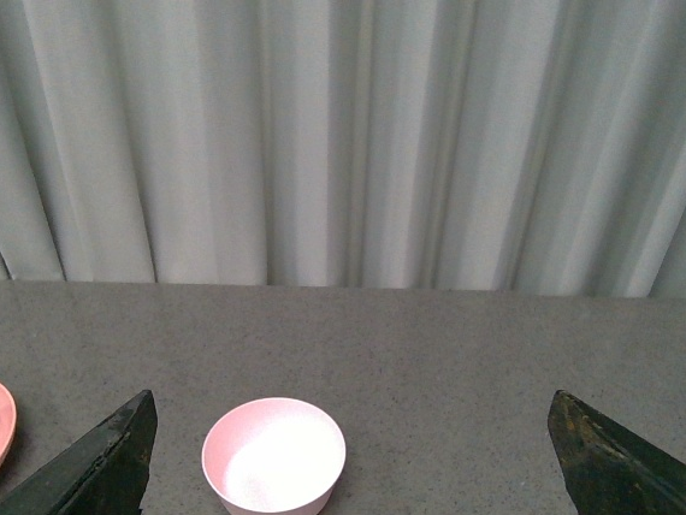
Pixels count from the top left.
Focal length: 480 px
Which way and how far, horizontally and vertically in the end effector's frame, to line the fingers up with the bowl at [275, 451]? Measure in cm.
Left by 3.6 centimeters, down by 28.9 centimeters.
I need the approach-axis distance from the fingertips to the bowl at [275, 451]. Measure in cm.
24.5 centimeters.
